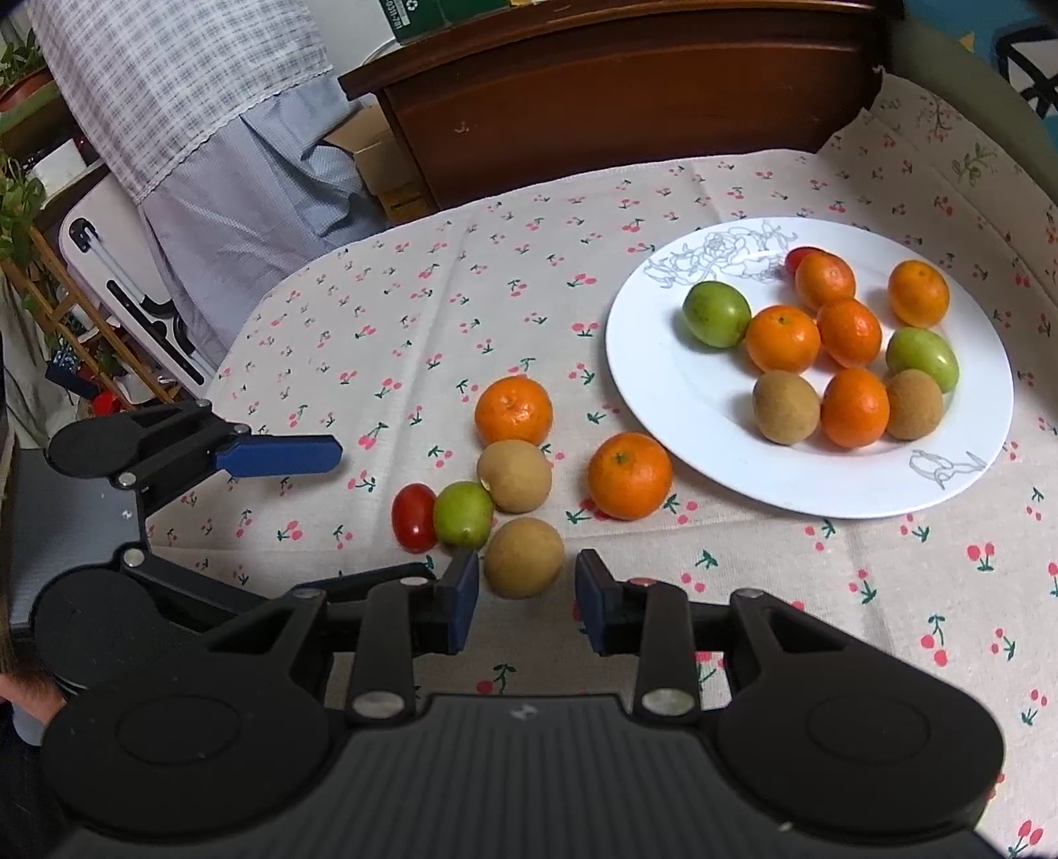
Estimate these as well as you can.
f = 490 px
(1) A hand reaching in from which edge of the photo is less likely to knock the white plate at (688, 392), left or right?
Solution: Left.
(2) The green fruit at (718, 314) should sit in the middle of the final image. Adding canvas is not allowed, only trimming: which side, right or left?
Solution: Left.
(3) Which direction, right or left, is a sideways-moving arm going if it passes over the tan round fruit at (527, 553) before the green fruit at (718, 314)?
Solution: Right.
(4) Sweeping a ruler's edge bottom-to-top across the picture, which object does it meet first, the tan round fruit at (527, 553) or the green fruit at (718, 314)?
Solution: The tan round fruit.
